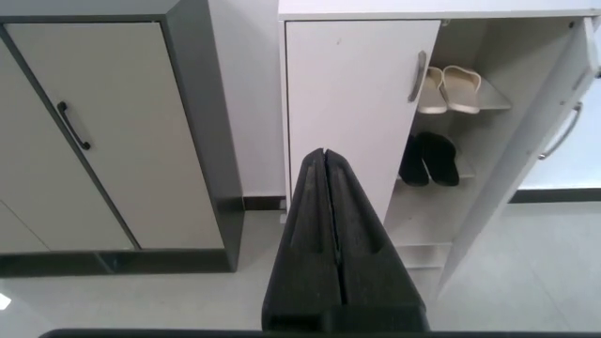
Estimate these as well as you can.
<question>If this photo were rotated 180 degrees, which would then sit nearer the top edge, the black slipper or the dark strip?
1) the dark strip
2) the black slipper</question>
<answer>2</answer>
<question>Flicking between left and right images of a stereo camera here, which would appear to jump more: the black slipper or the slim handle?
1) the slim handle
2) the black slipper</question>
<answer>1</answer>
<question>To slide the dark strip away from the black slipper, which way do I push it, right or left, from the camera's view?
1) left
2) right</question>
<answer>1</answer>
<question>If the black slipper and the dark strip were towed in a line straight toward the camera, would the black slipper be in front?
1) yes
2) no</question>
<answer>2</answer>
<question>Measuring horizontal pixel position from the image's left edge, is the black slipper nearer to that edge than the dark strip?
1) yes
2) no</question>
<answer>2</answer>
